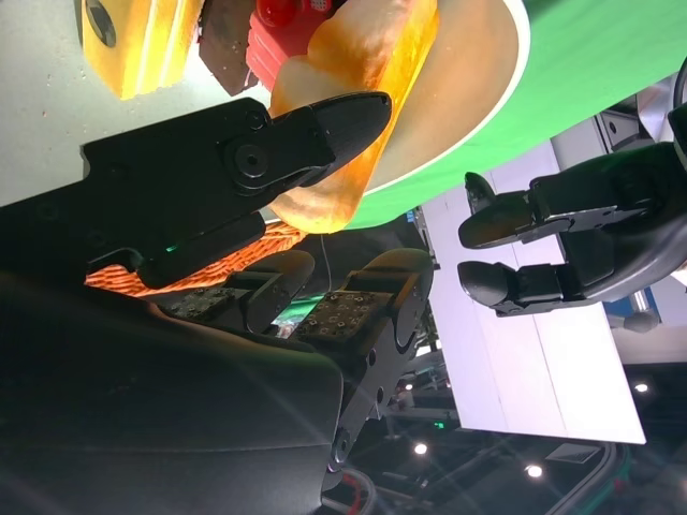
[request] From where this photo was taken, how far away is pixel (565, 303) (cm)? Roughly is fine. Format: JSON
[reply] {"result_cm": 26}
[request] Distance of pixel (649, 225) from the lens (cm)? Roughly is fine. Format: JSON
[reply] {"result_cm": 23}
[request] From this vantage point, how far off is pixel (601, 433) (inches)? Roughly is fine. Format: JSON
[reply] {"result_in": 79}
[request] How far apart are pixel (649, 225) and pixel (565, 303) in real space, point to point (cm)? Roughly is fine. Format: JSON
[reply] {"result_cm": 7}
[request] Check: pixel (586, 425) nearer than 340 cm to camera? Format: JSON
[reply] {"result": true}
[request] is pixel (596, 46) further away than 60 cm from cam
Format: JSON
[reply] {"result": false}
